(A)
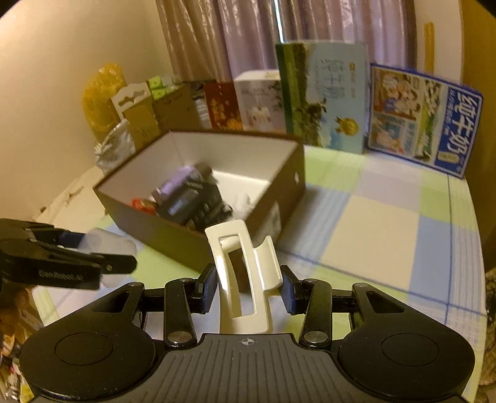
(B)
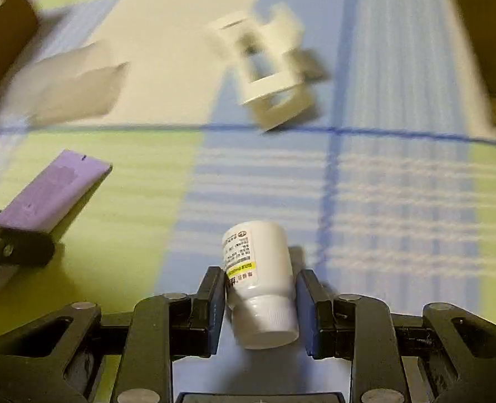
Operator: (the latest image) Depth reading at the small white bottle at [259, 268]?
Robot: I'd estimate 13.8 cm.
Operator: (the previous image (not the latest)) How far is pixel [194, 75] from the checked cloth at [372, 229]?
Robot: approx 190.9 cm
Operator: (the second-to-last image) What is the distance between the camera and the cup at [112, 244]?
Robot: It's roughly 19.9 cm from the lens.
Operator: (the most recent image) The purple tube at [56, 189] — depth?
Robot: Roughly 22.6 cm.
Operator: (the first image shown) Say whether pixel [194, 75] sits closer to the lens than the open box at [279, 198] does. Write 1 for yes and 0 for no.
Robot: 0
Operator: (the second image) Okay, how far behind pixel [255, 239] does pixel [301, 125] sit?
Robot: Just about 8.3 cm.
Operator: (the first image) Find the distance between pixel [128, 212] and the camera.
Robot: Depth: 33.5 cm.
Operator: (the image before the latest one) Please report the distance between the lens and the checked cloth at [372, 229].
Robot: 35.3 cm or so.
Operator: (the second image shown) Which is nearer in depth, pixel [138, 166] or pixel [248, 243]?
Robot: Pixel [248, 243].
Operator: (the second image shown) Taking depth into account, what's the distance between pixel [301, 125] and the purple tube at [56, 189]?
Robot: About 14.7 cm.
